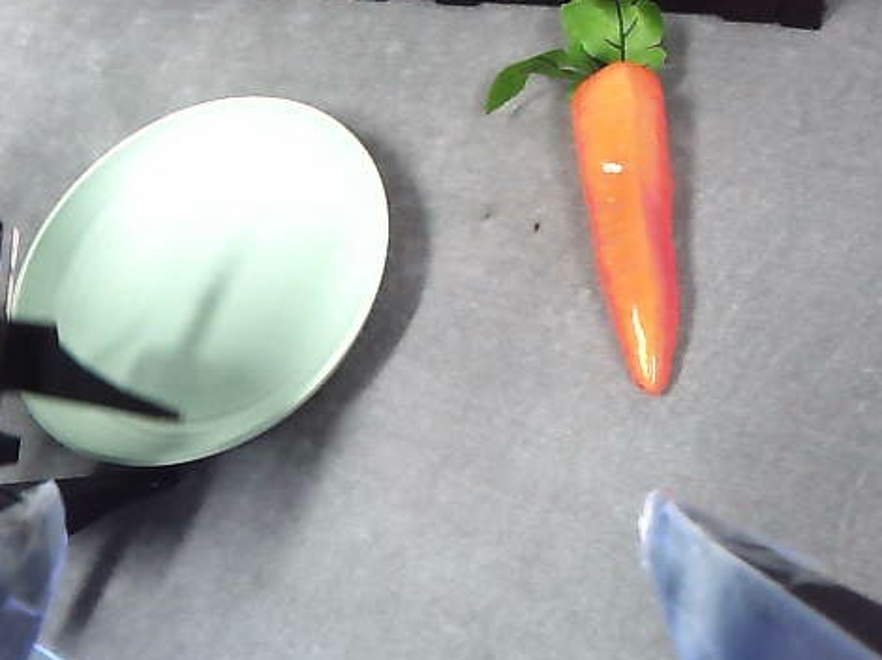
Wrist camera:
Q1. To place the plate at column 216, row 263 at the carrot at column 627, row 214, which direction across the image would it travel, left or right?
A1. right

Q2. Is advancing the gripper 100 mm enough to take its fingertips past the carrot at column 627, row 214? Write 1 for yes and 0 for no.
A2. 0

